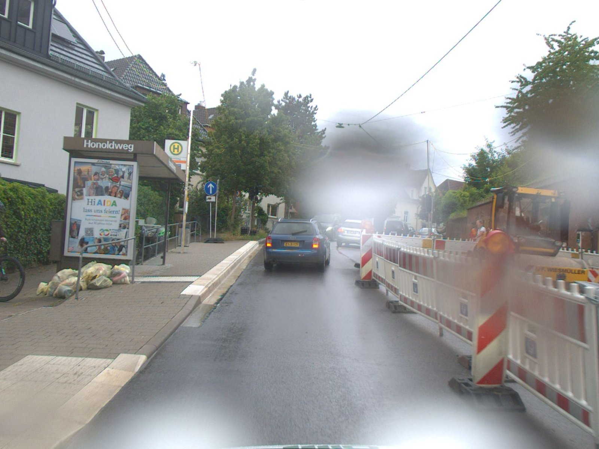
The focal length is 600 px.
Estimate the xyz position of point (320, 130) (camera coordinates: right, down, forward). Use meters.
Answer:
(2.28, -9.71, 65.67)

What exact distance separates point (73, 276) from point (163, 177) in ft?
16.8

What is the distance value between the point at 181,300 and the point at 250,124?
22.6 metres

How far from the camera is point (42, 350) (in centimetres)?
657

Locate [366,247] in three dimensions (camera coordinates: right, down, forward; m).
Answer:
(1.56, 0.52, 14.02)

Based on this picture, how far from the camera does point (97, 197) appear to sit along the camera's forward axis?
12.0m

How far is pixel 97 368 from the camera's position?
19.6 feet

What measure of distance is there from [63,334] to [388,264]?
685cm

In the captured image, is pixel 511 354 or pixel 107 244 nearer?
pixel 511 354

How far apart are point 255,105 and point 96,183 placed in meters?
21.7

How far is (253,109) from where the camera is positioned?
32.5 metres

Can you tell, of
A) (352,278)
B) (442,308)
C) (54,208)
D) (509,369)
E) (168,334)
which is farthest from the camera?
(54,208)

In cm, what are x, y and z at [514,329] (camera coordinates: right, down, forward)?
(187, 87, 526)

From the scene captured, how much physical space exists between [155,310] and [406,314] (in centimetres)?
402

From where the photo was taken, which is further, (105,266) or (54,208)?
(54,208)

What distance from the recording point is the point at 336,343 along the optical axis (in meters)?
7.60

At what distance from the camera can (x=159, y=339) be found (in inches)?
290

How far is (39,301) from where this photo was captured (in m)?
10.5

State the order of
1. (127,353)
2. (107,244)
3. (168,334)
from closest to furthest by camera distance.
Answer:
1. (127,353)
2. (168,334)
3. (107,244)

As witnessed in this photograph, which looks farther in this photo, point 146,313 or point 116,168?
point 116,168

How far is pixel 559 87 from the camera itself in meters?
40.8

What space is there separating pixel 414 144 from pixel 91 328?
29445 mm

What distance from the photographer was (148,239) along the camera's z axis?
60.6 feet
